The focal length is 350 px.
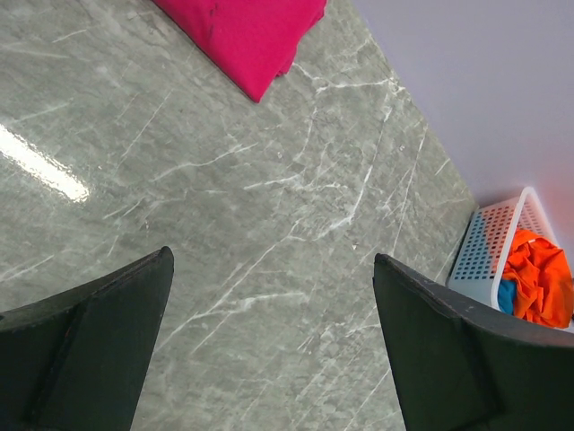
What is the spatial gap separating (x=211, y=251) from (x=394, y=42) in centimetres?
42.4

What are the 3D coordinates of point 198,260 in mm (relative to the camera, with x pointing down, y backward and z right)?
(45, -367, -91)

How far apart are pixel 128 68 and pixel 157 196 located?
12.2 centimetres

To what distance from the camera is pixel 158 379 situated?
340 mm

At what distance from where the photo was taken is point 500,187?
26.80 inches

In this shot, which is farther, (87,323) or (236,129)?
(236,129)

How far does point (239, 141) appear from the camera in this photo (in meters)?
0.40

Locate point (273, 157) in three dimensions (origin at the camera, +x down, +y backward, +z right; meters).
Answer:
(-0.073, -0.427, -0.014)

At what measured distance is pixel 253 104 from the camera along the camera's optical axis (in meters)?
0.41

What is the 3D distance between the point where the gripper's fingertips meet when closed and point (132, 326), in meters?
0.06

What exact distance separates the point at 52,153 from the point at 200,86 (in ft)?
0.51

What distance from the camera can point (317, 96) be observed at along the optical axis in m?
0.47

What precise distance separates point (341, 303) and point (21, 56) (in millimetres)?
438

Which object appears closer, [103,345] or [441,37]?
[103,345]

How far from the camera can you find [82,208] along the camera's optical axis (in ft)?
1.00

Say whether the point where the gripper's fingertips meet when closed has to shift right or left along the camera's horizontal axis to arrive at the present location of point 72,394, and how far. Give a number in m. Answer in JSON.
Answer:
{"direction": "left", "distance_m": 0.044}

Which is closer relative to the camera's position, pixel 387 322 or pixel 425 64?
pixel 387 322

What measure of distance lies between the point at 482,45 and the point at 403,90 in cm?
13.2

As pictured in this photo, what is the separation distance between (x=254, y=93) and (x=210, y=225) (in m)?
0.16

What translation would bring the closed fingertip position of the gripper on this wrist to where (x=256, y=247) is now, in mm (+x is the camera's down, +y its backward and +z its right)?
(17, -260, -29)

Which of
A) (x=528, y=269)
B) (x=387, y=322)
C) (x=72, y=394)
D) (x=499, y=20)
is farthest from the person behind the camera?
(x=528, y=269)

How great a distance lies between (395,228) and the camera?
1.864ft

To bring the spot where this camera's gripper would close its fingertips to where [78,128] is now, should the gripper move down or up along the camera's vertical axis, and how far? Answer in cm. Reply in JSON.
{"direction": "up", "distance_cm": 9.5}

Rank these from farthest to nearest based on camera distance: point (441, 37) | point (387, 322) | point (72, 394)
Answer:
point (441, 37) > point (387, 322) > point (72, 394)

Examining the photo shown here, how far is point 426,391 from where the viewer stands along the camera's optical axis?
0.09 meters

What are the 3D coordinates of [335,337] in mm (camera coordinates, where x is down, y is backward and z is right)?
(165, -485, 69)

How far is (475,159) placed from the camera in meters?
0.65
